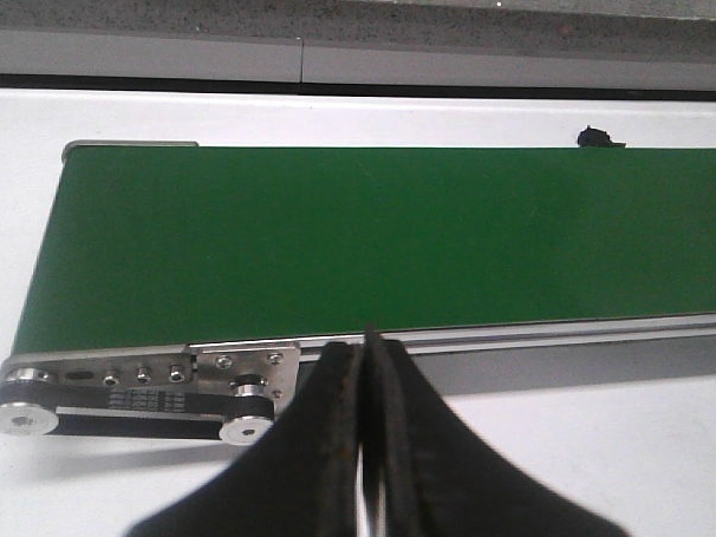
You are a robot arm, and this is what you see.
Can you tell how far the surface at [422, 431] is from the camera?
83 mm
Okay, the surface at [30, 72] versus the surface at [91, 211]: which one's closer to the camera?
the surface at [91, 211]
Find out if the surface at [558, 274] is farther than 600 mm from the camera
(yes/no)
no
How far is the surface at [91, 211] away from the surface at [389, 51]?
318 mm
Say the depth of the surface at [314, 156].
380 mm
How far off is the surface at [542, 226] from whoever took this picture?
362 mm
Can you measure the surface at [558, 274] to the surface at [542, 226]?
40 mm
